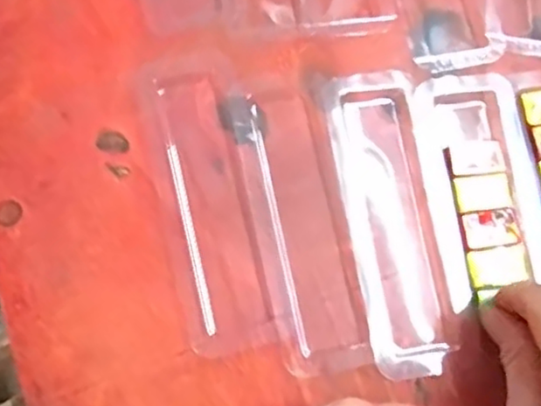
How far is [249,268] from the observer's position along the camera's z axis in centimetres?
29.0

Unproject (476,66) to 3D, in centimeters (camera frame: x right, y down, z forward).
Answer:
(9.9, -6.5, 30.6)

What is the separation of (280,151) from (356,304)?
7.9cm

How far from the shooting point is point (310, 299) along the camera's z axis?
288 mm

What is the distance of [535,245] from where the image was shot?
0.286m

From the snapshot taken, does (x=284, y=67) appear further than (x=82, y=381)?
Yes

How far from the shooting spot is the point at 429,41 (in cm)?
30.9

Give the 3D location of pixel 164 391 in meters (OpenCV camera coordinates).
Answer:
(-0.045, 0.081, 0.280)

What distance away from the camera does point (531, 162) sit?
0.965 ft

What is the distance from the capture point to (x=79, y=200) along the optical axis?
29.9cm

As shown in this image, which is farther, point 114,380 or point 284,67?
point 284,67

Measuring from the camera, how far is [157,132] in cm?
30.3

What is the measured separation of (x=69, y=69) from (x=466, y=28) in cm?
19.2

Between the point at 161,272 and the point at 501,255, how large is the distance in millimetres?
152

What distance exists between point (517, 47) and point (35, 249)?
0.244 metres

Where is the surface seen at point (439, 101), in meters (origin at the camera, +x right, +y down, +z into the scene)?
(0.080, -0.048, 0.303)

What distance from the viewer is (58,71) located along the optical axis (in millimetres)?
313

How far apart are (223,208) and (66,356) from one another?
0.305 feet

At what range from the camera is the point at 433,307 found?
0.283 m

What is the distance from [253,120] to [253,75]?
0.072 feet
